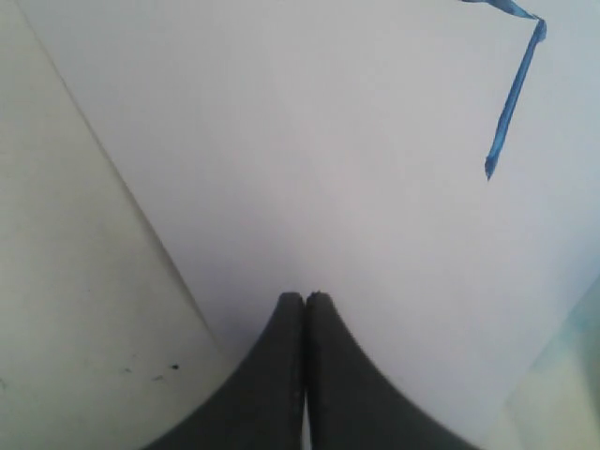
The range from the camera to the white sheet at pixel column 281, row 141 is 15.1 centimeters.
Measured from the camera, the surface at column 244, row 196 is 13.9 centimeters away.
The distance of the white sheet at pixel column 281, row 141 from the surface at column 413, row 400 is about 9.1 centimeters.
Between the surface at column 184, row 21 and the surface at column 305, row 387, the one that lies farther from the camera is the surface at column 184, row 21.
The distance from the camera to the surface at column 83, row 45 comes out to 13.2 centimeters.
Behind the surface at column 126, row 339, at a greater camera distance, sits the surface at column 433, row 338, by 4.0 centimeters.
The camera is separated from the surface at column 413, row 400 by 14.1 centimeters.
